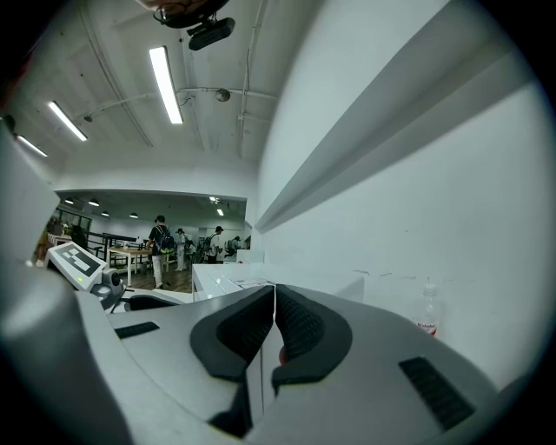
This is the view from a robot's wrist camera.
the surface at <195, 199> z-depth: 444.5 cm
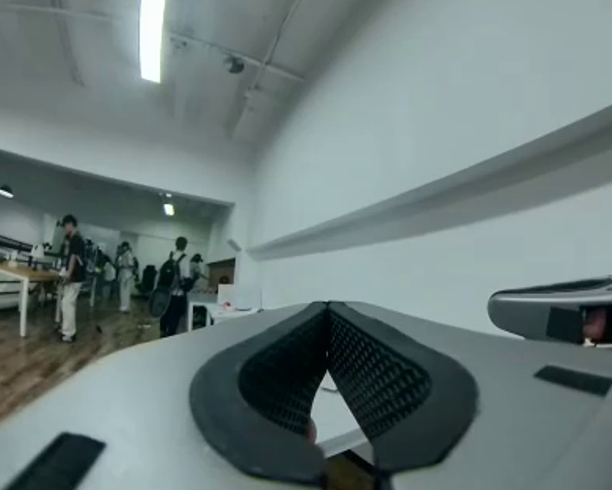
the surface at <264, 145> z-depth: 282.6 cm
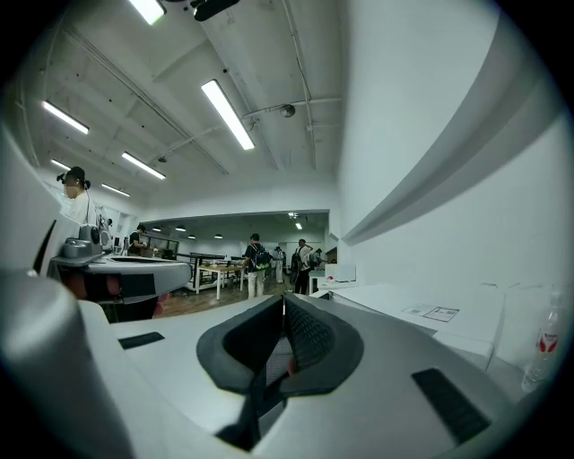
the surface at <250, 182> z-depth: 320.3 cm
